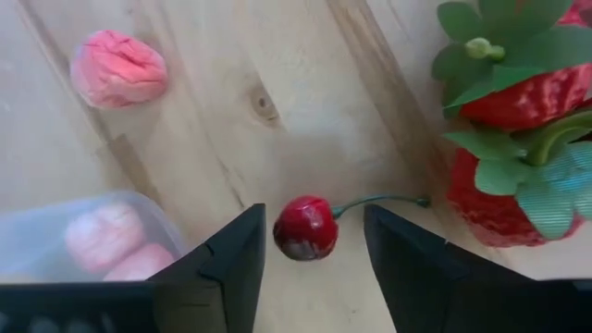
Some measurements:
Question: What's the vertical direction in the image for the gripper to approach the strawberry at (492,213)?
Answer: up

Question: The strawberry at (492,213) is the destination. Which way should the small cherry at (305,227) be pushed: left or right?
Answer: right

